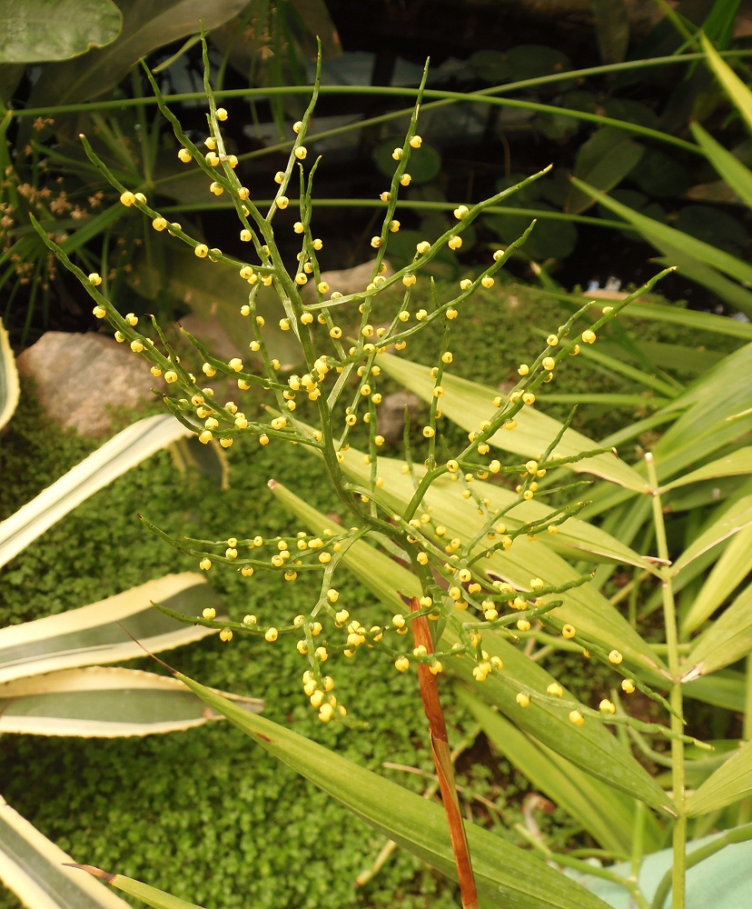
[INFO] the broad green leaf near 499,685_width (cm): 2.8
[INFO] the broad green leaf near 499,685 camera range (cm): 46.5
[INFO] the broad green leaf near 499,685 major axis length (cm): 24.3
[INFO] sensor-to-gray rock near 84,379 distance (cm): 103.8
